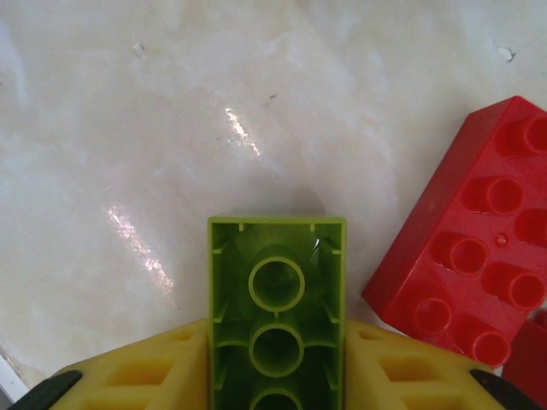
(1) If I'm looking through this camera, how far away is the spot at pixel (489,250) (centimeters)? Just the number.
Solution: 8.3
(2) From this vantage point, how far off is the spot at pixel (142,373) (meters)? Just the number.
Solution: 0.071
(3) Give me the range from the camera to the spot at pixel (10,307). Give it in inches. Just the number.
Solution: 4.0
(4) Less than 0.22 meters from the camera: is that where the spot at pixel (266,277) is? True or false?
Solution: True.
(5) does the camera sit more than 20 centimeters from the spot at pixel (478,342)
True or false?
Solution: False.
